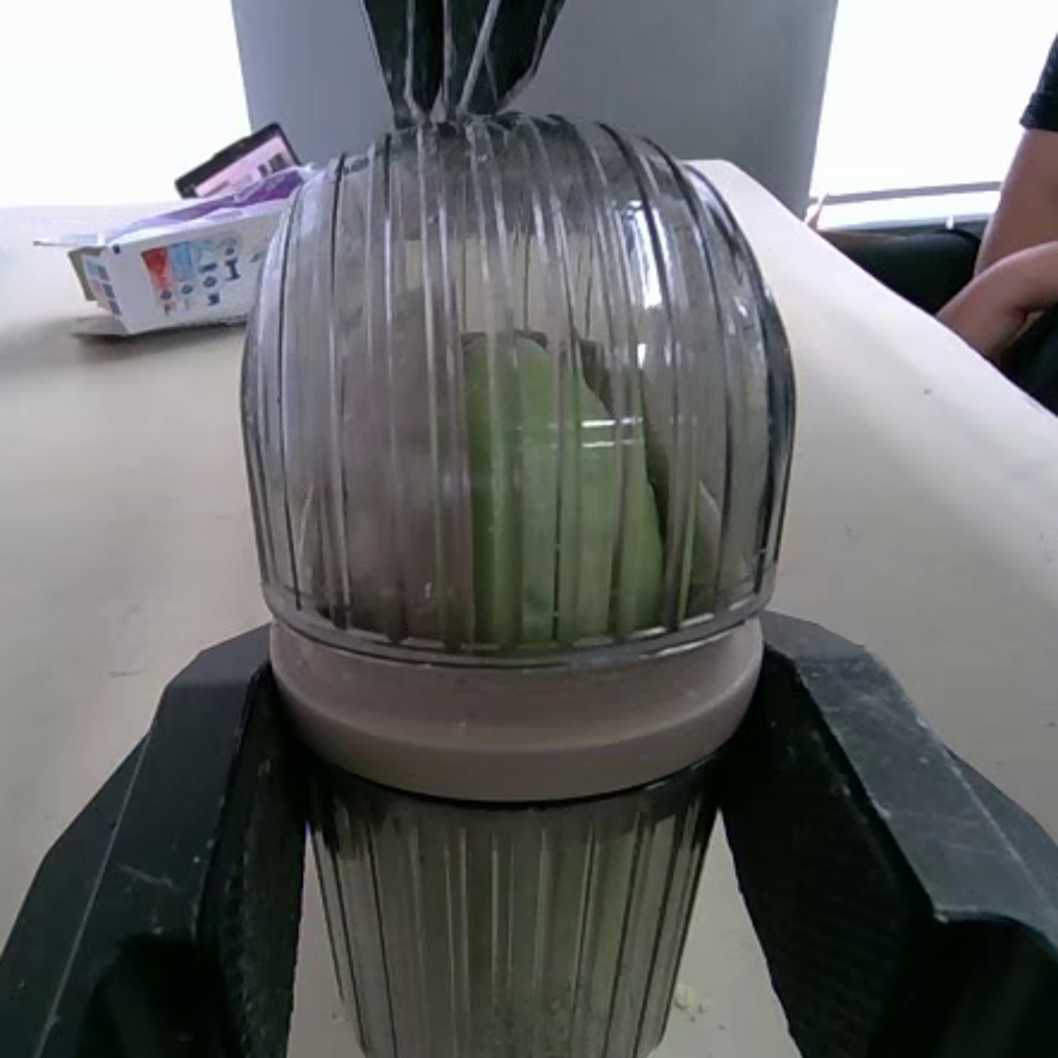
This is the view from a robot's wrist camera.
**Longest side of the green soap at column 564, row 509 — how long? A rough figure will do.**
~2 cm.

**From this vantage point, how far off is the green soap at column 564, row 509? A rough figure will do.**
~6 cm.

